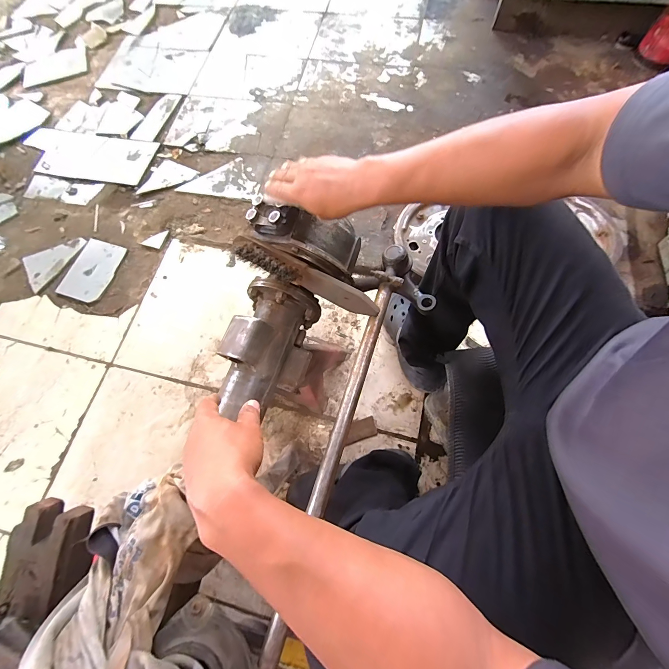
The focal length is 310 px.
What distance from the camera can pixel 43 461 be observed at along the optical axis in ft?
2.314

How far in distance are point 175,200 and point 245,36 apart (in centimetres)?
77.6

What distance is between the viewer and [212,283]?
34.06 inches

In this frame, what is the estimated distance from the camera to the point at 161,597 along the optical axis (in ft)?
1.080

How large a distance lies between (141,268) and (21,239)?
0.361 metres

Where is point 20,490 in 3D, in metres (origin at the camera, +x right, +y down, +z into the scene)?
(-0.688, 0.341, 0.679)

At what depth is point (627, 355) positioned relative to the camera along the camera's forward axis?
341 mm

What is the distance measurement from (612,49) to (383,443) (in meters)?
1.409

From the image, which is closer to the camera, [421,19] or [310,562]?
[310,562]

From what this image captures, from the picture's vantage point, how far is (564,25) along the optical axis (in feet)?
3.351

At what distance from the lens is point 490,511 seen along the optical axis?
1.002 ft

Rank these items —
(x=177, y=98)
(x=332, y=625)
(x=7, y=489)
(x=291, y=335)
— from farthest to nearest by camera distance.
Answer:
(x=177, y=98) > (x=7, y=489) > (x=291, y=335) > (x=332, y=625)

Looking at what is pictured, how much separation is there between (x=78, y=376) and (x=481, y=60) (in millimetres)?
1580

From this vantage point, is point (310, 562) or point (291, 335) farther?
point (291, 335)

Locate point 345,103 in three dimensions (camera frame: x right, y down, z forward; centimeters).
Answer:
(3.9, -79.2, 106.3)

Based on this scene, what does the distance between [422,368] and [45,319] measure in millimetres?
976

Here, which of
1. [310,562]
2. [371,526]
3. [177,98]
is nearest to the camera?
[310,562]

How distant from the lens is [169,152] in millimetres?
1016

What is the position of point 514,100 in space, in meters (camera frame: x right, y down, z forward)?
(0.573, -0.744, 0.986)

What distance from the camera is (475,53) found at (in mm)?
1083

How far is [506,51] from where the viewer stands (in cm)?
107.3

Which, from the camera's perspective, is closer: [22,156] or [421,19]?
[22,156]

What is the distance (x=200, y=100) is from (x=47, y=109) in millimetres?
515
